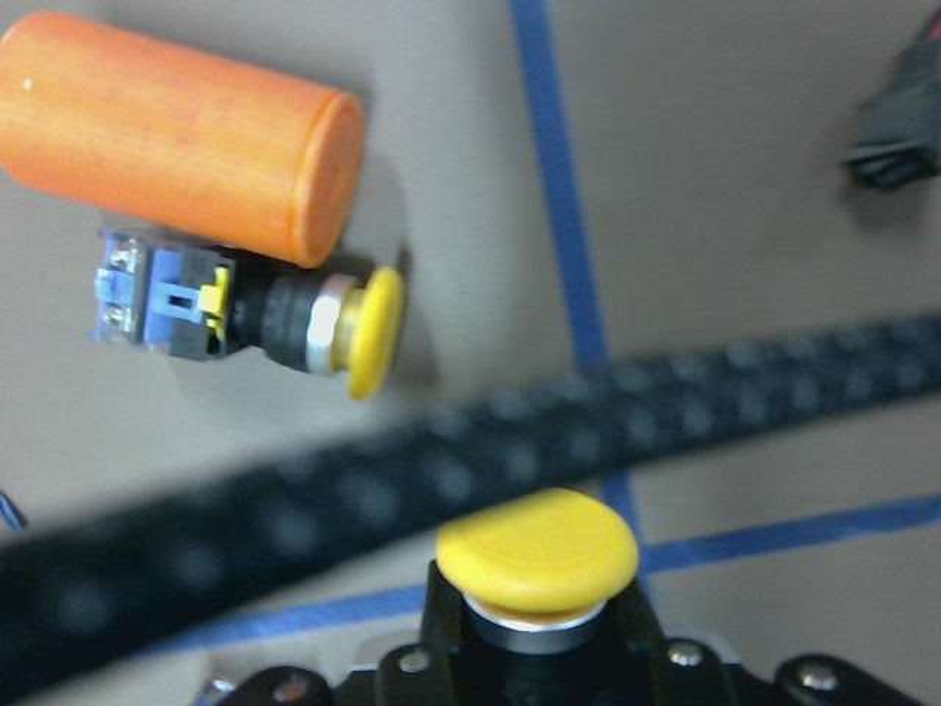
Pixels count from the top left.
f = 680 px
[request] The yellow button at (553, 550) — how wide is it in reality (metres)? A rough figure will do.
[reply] 0.04
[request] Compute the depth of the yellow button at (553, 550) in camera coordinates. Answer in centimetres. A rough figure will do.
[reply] 13
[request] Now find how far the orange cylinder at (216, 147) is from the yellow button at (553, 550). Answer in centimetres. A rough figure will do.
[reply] 12
